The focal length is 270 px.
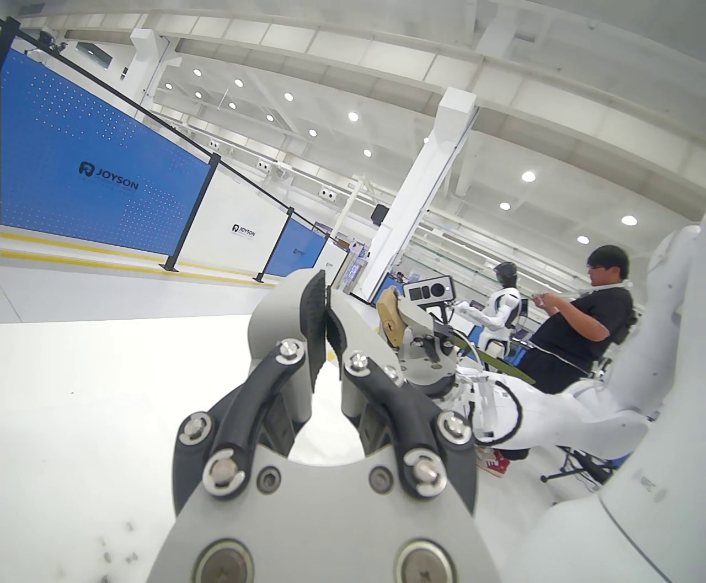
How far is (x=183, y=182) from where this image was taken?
219.9 centimetres

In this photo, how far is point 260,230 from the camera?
3.362m

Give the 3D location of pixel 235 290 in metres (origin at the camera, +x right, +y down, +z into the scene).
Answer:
(-1.074, -0.044, 2.881)

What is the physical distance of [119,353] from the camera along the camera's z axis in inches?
15.46

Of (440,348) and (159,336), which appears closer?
(440,348)

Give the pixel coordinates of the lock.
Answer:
[389, 321]

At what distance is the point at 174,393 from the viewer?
0.379 m

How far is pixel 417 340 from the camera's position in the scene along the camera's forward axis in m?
0.282

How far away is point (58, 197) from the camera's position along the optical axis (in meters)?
1.521

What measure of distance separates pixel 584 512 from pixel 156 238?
2.780 meters

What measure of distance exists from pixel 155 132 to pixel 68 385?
2.218 meters

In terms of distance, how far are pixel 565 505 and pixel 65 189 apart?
98.08 inches

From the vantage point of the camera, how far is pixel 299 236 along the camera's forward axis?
4161 mm

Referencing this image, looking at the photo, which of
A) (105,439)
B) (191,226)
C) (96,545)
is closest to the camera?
(96,545)

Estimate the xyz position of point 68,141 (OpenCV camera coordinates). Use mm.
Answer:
(-1585, -913, 1426)

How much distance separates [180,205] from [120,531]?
258.8 cm

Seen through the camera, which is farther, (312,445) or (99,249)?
(99,249)

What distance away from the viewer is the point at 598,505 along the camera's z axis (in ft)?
0.728
